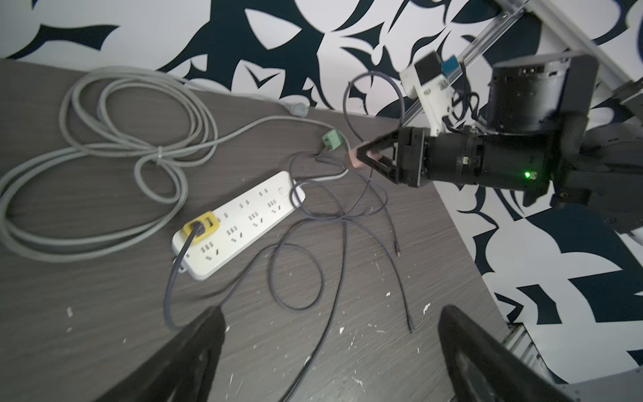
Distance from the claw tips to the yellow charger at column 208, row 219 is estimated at 269 mm.
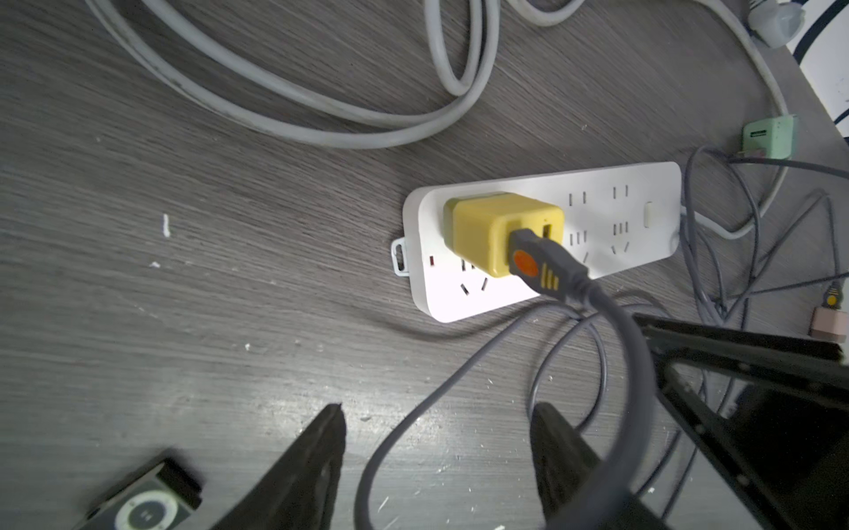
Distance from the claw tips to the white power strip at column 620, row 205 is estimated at 198 mm.
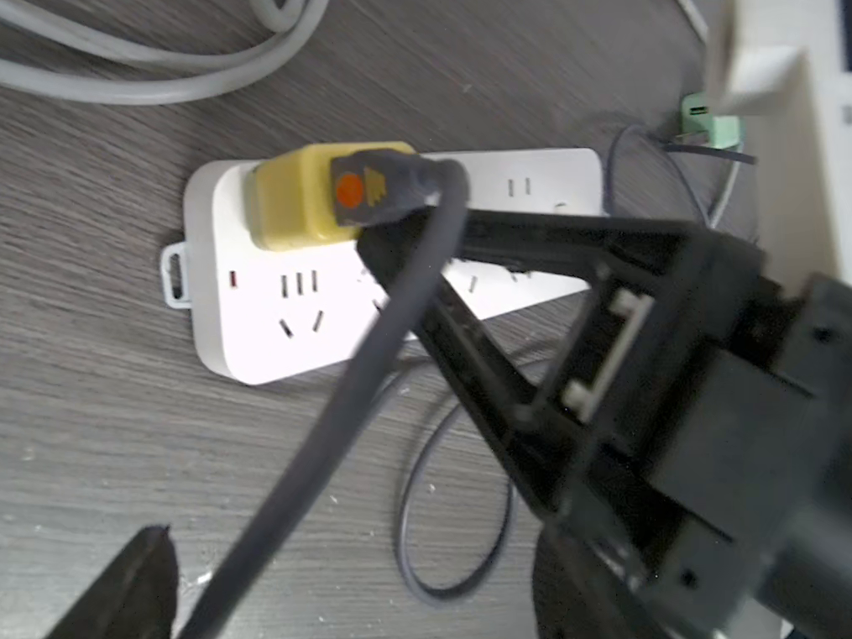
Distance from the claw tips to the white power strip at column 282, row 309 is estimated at 106 mm.
